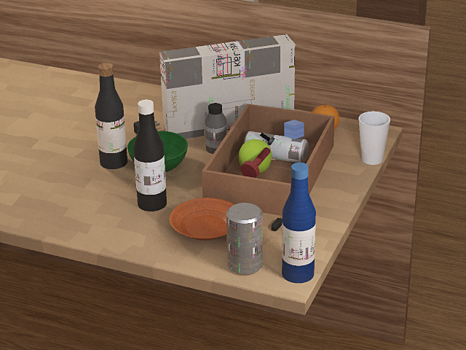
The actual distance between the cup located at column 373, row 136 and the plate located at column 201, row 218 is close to 0.42 m.
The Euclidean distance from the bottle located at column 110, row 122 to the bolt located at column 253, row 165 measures 0.32 m.
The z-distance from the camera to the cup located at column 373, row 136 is 2.32 m.
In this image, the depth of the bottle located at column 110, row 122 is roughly 2.31 m.
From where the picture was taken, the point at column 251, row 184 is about 2.19 m away.
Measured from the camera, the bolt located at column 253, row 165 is 2.23 m away.
